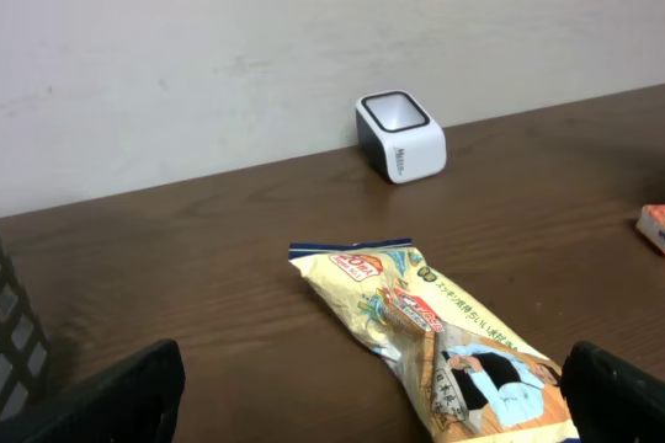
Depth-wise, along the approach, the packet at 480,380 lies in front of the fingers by 0.076m.
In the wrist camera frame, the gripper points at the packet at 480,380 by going down.
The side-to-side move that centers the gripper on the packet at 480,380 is 0.057m right.
